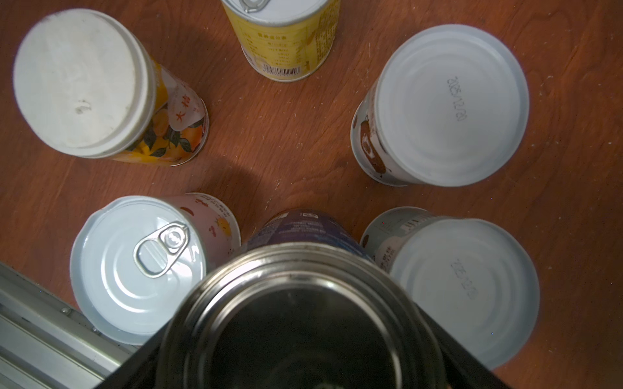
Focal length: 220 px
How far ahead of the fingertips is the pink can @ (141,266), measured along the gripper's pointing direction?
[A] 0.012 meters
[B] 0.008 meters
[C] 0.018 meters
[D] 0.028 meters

D

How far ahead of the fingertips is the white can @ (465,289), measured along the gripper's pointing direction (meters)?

0.014 meters

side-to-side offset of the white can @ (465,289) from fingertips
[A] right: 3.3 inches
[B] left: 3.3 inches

A

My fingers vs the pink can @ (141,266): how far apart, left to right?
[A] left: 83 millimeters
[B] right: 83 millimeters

A

